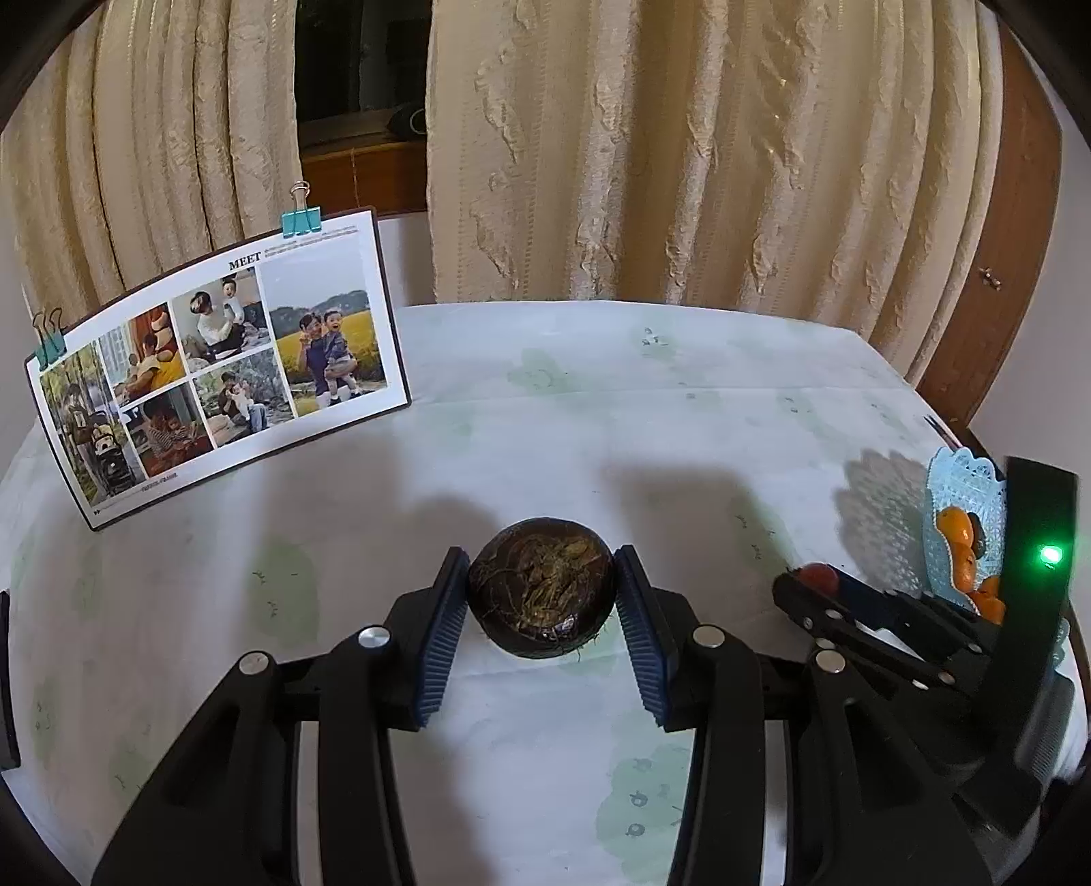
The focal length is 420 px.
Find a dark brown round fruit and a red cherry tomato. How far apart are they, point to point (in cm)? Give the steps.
Dark brown round fruit: pixel (543, 579), depth: about 10.2 cm
Red cherry tomato: pixel (819, 576), depth: about 16.8 cm
Offset across the image: about 14.1 cm
Depth offset = 16.8 - 10.2 = 6.6 cm
Total distance = sqrt(offset across the image^2 + depth offset^2) = sqrt(14.1^2 + 6.6^2) = 15.6 cm
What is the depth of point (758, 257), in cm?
53.6
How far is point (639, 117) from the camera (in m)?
0.449
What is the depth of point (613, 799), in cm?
12.5
